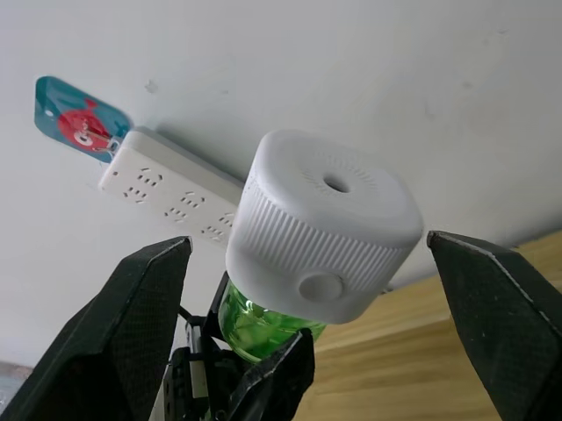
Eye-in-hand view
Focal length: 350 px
camera-to-surface at x=203, y=221 distance - 31.4 cm.
true distance the surface at x=139, y=317 to the surface at x=227, y=145 - 22.9 cm.
sensor-to-surface at x=334, y=149 distance - 10.8 cm.
distance camera to the surface at x=383, y=107 - 23.1 cm.
far object the surface at x=414, y=102 vs the surface at x=139, y=317 - The surface at x=414, y=102.
camera range to the surface at x=227, y=145 - 28.4 cm.
estimated depth of the surface at x=112, y=151 - 29.7 cm.
